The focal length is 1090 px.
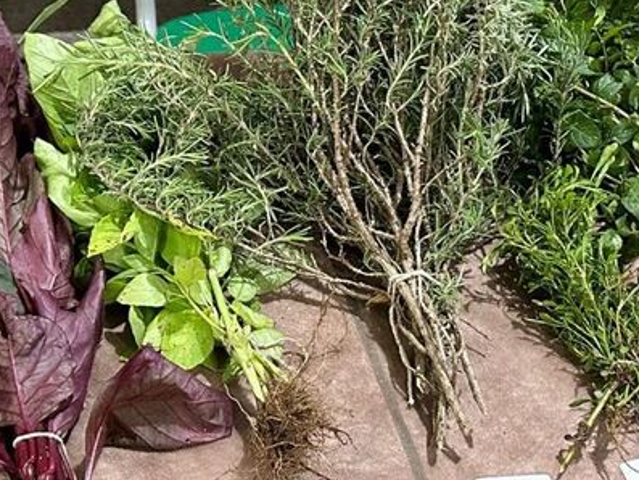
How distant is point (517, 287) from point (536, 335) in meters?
0.06

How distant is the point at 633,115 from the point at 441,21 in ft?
0.72

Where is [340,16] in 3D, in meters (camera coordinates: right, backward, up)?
(0.02, -0.89, 0.18)

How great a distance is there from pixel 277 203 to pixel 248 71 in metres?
0.12

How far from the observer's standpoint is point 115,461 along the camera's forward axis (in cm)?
85

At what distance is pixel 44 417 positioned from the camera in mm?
798

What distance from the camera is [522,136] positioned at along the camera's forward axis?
101 centimetres

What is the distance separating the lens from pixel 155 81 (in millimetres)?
899

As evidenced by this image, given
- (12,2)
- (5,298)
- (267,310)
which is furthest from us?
(12,2)

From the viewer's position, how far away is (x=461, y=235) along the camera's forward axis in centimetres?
91

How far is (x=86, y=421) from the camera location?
88 centimetres

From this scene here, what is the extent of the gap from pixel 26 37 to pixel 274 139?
25 cm

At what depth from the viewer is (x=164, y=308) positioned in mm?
886

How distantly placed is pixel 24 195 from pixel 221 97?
7.3 inches

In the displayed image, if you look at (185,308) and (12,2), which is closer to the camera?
(185,308)

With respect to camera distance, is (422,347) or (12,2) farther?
(12,2)

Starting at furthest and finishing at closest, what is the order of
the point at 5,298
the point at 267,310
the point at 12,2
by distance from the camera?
the point at 12,2 > the point at 267,310 > the point at 5,298

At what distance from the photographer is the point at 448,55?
0.89 m

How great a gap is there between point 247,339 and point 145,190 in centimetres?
14

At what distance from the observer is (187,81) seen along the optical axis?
91 centimetres

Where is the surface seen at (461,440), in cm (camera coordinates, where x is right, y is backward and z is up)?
(12, -88, -16)

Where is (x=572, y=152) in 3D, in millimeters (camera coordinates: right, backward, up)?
(234, -1007, 81)
